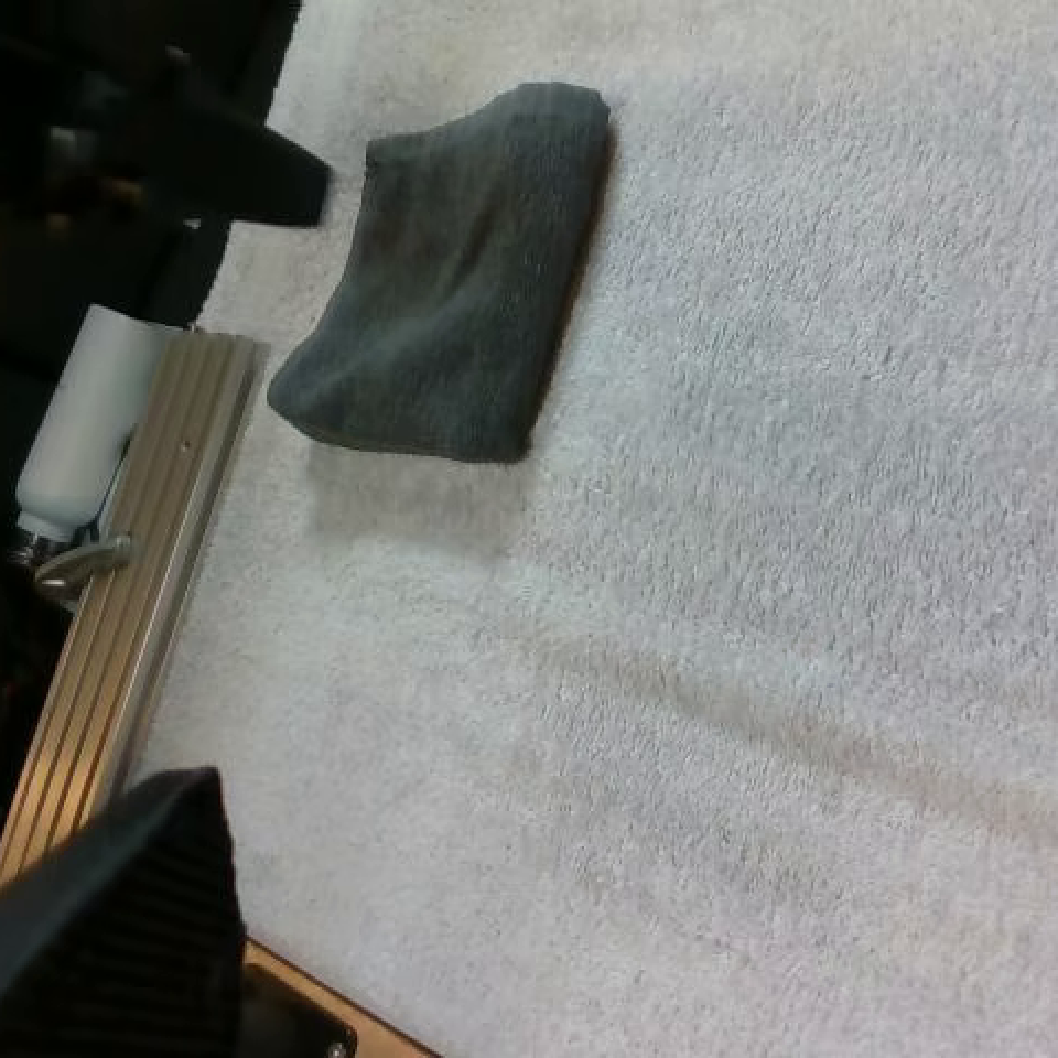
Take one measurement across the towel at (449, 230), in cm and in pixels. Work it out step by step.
True span ≈ 15.1 cm
Opposite edges: (390, 449), (483, 109)
Span in pixels = √((483 − 390)² + (449 − 109)²) = 352 px
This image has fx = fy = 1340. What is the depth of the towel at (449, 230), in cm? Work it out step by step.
Distance = focal length × true span ÷ span in pixels = 1340 × 15.1 ÷ 352 = 57.5 cm
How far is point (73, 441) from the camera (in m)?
1.120
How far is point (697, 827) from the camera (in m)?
0.443
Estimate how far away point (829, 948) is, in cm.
40.1
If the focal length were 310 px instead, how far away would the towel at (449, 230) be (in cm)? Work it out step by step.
Distance = focal length × true span ÷ span in pixels = 310 × 15.1 ÷ 352 = 13.3 cm
